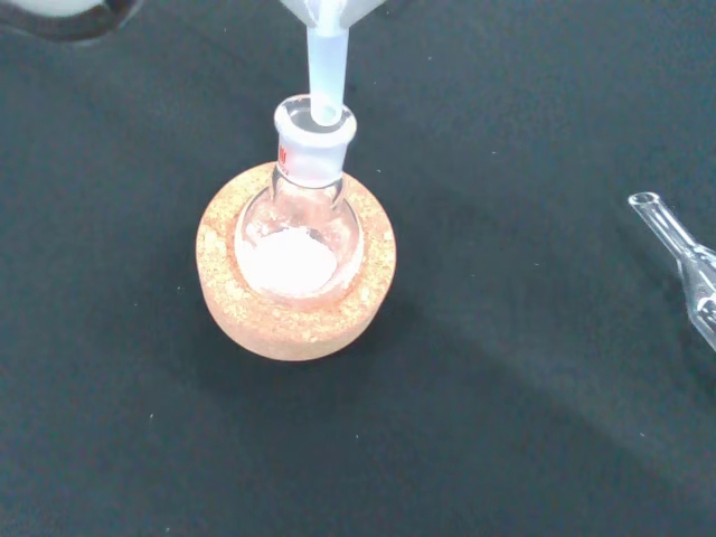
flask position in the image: (293, 255)
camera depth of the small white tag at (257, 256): small white tag not visible
